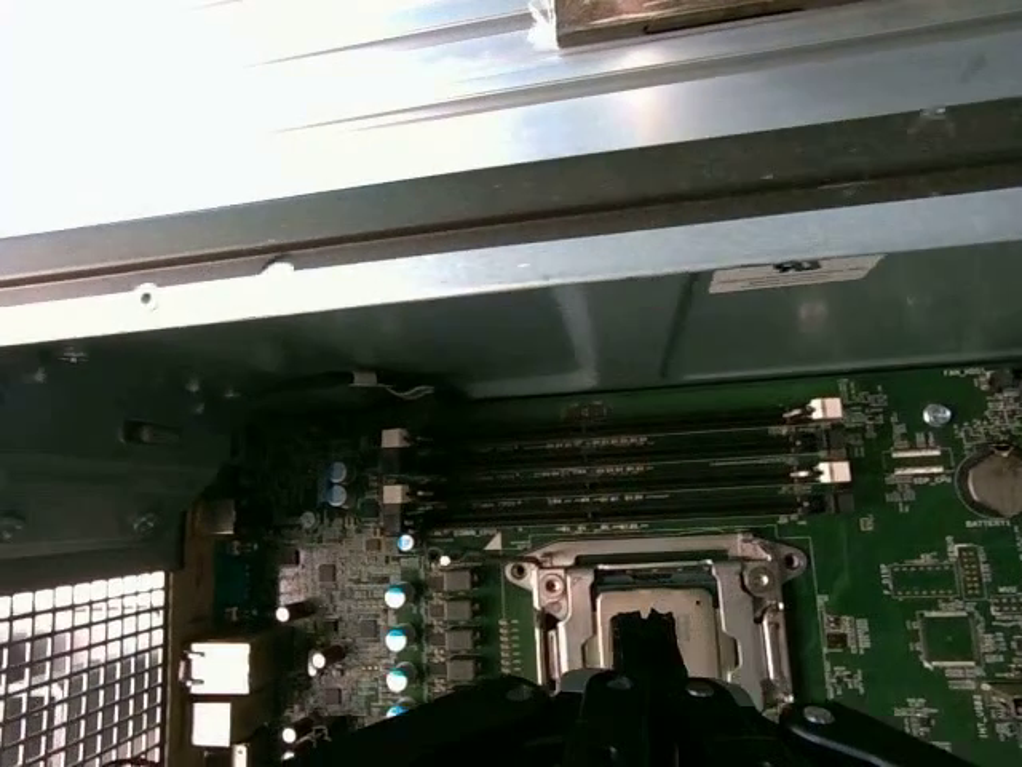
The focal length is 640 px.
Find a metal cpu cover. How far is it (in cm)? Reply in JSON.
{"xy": [719, 584], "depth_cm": 20.9}
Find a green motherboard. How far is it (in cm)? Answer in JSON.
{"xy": [821, 526], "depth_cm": 21.3}
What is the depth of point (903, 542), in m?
0.207
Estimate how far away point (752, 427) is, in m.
0.219
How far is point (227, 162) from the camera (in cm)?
30.3
